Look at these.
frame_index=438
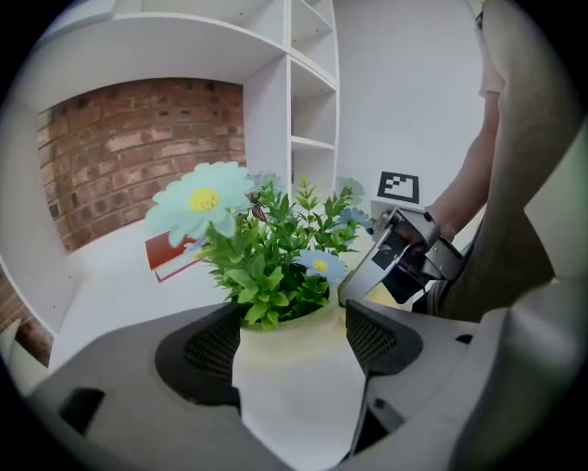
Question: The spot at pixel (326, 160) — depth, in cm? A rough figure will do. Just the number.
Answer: 55

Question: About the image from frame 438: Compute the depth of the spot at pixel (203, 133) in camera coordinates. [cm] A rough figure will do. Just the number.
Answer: 39

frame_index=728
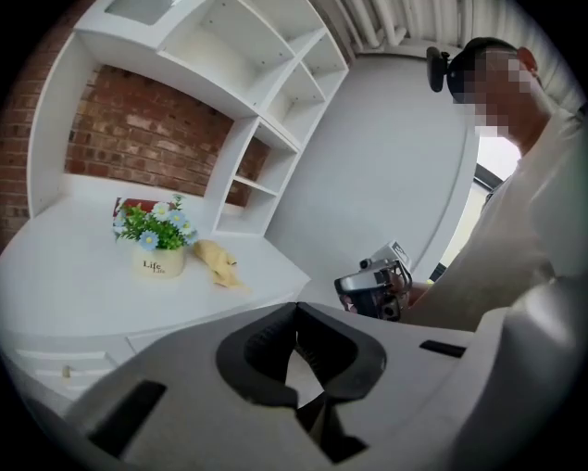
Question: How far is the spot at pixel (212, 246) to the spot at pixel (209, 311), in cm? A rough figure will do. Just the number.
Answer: 21

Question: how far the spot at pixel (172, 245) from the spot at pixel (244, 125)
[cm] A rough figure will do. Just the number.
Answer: 53

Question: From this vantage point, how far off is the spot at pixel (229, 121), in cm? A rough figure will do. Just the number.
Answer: 58

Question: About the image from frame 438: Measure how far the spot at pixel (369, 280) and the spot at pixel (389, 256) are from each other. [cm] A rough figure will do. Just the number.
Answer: 3

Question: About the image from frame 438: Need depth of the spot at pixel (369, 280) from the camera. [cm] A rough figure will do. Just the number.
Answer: 14

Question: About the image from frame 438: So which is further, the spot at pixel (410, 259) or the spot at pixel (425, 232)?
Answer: spot at pixel (410, 259)

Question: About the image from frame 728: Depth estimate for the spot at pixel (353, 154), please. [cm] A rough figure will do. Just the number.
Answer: 80

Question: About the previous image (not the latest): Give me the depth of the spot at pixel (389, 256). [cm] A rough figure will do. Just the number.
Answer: 13

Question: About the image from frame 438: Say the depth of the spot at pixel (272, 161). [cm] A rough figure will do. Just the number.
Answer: 40

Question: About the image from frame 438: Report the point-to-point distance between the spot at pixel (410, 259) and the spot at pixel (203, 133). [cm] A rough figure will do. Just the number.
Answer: 68

